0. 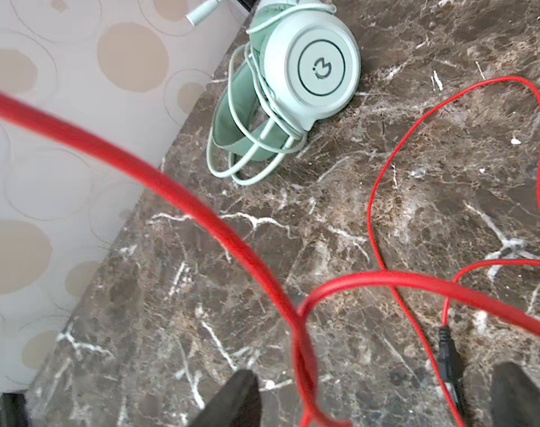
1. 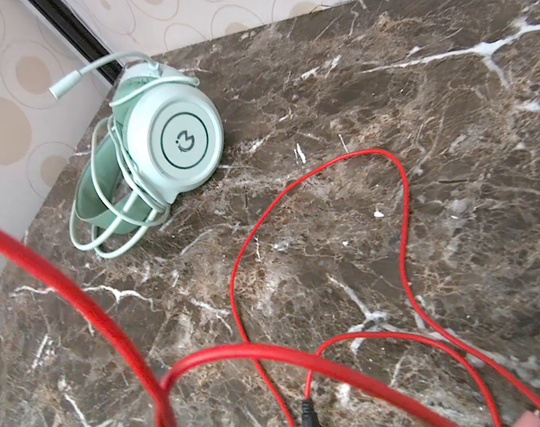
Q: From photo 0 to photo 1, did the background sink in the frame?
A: yes
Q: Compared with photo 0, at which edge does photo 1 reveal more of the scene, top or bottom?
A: top
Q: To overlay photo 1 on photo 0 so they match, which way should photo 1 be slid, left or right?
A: right
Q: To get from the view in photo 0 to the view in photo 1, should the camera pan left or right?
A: right
